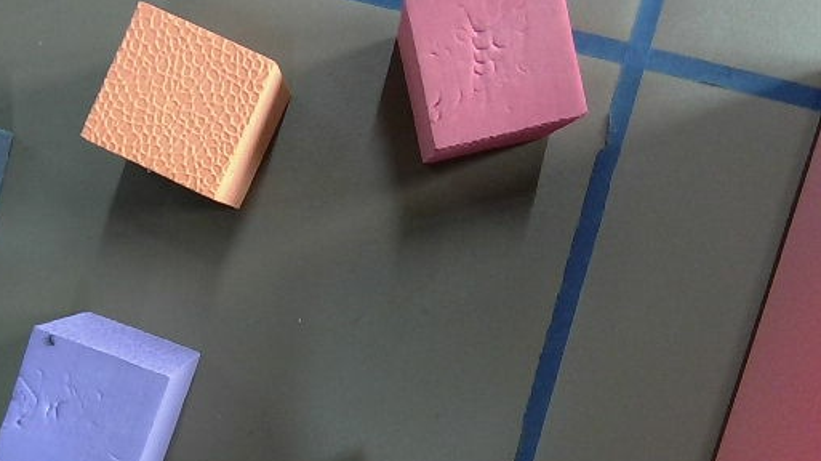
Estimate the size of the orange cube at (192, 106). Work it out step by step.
Real size ≈ 7.1 cm
Edge pixels: (110, 68), (267, 141)
Apparent size = √((267 − 110)² + (141 − 68)²) = 173 px
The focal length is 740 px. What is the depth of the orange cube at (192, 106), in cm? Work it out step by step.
Distance from the camera = focal length × real size ÷ apparent size = 740 × 7.1 ÷ 173 = 30.4 cm
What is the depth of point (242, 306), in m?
0.35
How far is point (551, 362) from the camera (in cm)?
34.4
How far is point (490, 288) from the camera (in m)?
0.34
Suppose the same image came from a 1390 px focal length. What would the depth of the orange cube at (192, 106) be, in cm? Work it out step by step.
Distance from the camera = focal length × real size ÷ apparent size = 1390 × 7.1 ÷ 173 = 57.0 cm
